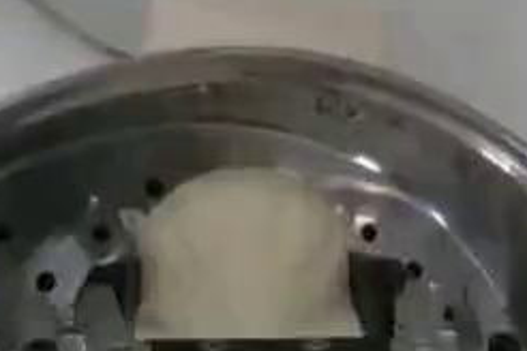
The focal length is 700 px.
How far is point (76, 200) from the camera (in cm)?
24.2
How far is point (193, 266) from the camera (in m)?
0.189
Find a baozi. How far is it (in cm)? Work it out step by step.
Location: (243, 260)
Edges: (140, 253), (348, 253)
Span in pixels = 348 − 140 = 208 px
True span ≈ 5.9 cm
Depth = focal length × true span / span in pixels = 700 × 5.9 / 208 = 19.9 cm
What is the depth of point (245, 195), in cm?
19.6
